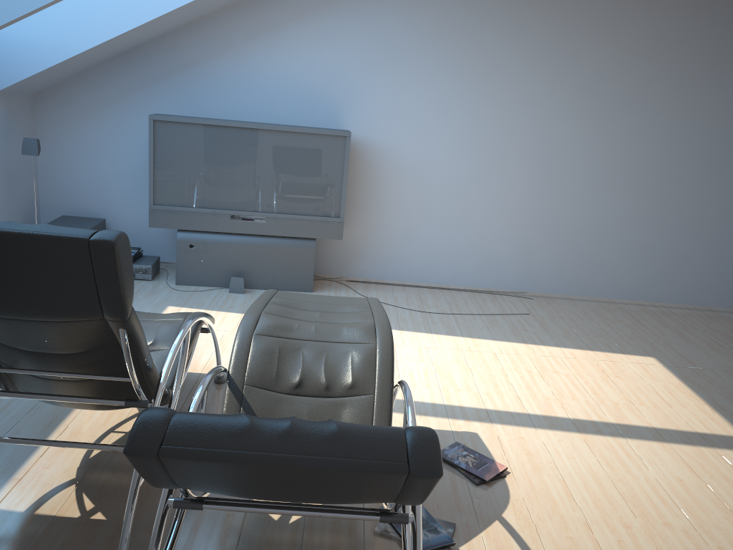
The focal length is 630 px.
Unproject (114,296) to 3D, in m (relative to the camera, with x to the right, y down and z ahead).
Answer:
(-0.82, 0.07, 2.06)

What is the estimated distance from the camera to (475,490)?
2.99 m

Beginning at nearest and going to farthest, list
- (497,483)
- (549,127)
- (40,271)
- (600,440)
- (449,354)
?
(40,271)
(497,483)
(600,440)
(449,354)
(549,127)

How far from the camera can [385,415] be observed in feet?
8.64

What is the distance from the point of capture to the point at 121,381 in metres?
2.56

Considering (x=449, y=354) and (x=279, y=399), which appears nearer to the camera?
(x=279, y=399)

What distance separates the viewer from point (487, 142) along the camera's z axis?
589cm

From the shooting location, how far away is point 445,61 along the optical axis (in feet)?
18.7

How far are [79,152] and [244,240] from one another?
70.9 inches

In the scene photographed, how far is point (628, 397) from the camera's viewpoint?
4.16 meters

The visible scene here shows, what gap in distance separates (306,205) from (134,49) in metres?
2.07

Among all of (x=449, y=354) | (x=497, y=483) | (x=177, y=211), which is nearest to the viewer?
(x=497, y=483)

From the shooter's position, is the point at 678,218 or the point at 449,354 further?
the point at 678,218

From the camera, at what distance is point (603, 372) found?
14.9 ft

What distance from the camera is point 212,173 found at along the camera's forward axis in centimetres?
544

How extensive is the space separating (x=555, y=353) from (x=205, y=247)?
3.06 meters

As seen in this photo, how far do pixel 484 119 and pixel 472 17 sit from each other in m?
0.88

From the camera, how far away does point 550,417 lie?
149 inches

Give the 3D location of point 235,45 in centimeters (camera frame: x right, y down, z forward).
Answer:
(-117, -204, 563)

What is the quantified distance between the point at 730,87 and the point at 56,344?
236 inches

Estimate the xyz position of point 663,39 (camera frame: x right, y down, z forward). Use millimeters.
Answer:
(2651, -2101, 5673)

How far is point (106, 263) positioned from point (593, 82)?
16.6 ft

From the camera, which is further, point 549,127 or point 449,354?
point 549,127
